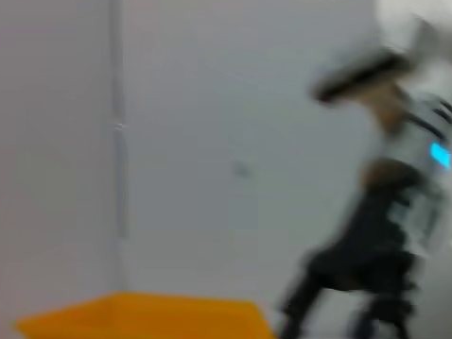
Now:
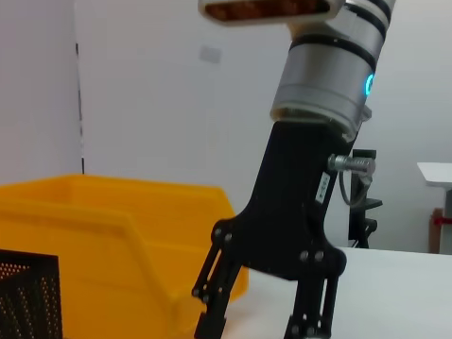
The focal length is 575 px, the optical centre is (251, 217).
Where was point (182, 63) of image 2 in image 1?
[213, 178]
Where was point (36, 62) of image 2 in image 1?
[82, 189]
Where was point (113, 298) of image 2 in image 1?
out of view
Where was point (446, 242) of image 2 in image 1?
out of view
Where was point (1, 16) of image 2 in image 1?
[52, 153]
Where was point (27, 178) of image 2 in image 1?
[75, 295]
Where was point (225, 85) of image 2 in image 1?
[253, 195]
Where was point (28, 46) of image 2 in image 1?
[76, 176]
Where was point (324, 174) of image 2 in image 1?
moved
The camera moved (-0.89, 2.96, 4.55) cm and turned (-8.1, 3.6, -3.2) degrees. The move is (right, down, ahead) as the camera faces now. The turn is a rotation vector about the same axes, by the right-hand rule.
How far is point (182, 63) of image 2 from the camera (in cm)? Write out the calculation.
Same point in image 1: (213, 178)
Lens distortion: small
Corrected for the turn = (213, 178) rotated by (8.1, -3.6, 3.2) degrees = (180, 91)
Disparity in y = 91 - 63 = 28 px
Pixels from centre = 91 - 217 = -126 px
Depth = (focal length * move down - pixels from centre * move ahead) / disparity = (575 * 2.96 - (-126) * 4.55) / 28 = (1702 - (-573.3)) / 28 = 2275.3 / 28 = 81.3 cm
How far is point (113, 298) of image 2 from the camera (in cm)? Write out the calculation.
Same point in image 1: out of view, so can't triangulate
Depth by eye: about 44.6 cm
